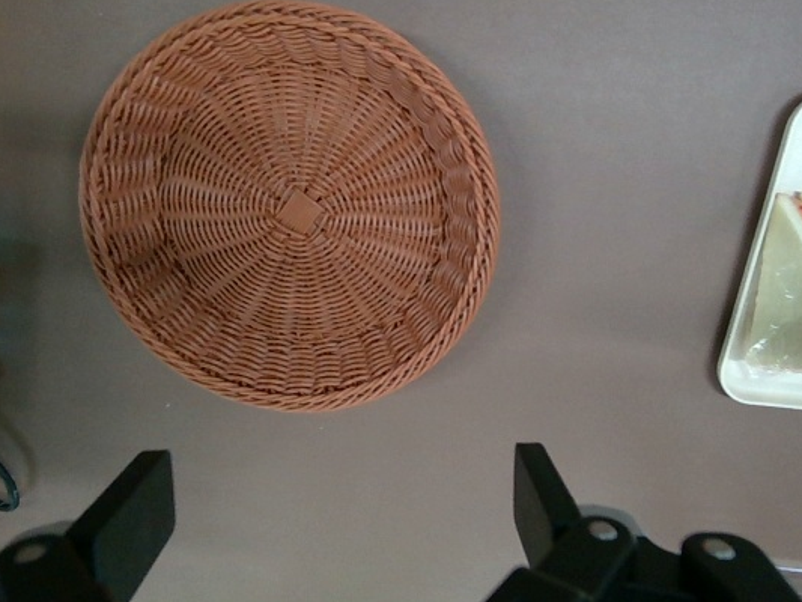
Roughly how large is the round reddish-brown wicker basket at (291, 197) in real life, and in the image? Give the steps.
True size ≈ 28.8 cm
Opposite edges: (141, 55), (442, 356)
Apparent size = √((442 - 141)² + (356 - 55)²) = 426 px
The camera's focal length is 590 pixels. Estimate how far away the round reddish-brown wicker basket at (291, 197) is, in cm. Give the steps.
Distance = focal length · true size / apparent size = 590 · 28.8 / 426 = 39.9 cm
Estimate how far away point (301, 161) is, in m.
0.43
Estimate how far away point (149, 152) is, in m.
0.42
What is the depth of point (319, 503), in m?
0.54
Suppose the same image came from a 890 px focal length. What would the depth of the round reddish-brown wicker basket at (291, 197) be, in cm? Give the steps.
Distance = focal length · true size / apparent size = 890 · 28.8 / 426 = 60.2 cm
